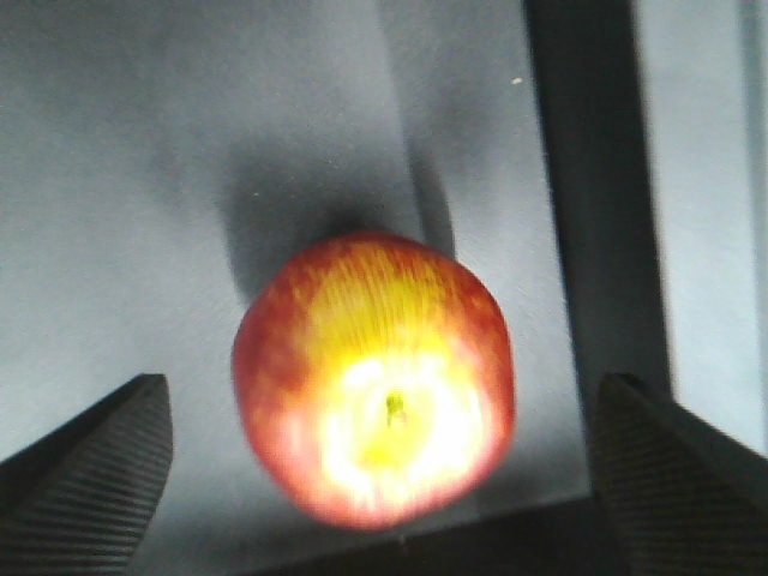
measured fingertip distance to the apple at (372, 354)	2.1 cm
